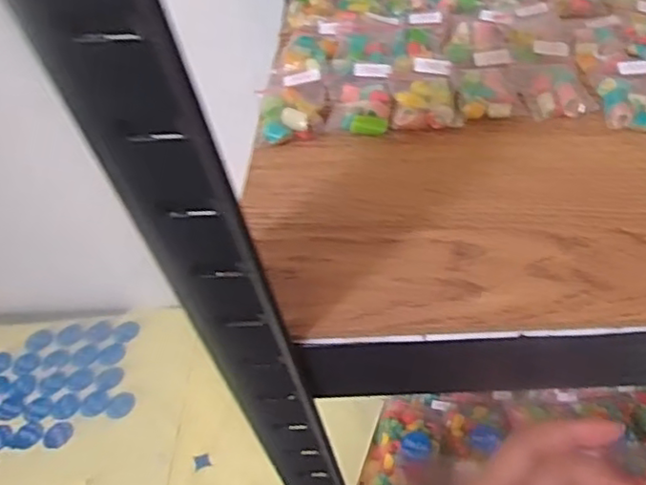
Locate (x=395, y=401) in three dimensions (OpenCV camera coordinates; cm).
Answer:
(8.0, 16.4, 66.2)

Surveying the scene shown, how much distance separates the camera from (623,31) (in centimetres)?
33.9

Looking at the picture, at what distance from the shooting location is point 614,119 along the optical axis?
0.968 feet

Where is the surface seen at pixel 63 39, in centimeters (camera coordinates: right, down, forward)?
(-5.6, -4.6, 16.1)

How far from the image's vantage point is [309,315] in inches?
10.28

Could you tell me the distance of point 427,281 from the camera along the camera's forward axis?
0.867 feet

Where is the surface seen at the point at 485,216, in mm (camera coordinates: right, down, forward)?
(75, -12, 281)

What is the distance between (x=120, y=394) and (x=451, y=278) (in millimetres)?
543

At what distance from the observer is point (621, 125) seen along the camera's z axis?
0.29m

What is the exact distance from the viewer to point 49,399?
0.73 metres

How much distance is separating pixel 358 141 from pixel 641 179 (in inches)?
5.51

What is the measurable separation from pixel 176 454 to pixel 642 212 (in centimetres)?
53.2

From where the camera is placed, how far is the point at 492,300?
9.90 inches

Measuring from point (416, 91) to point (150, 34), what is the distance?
0.647 ft

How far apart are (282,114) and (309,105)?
0.053ft

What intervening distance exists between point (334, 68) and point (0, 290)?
0.79 metres

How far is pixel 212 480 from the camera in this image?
0.64m

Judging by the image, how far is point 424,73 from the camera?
341 millimetres
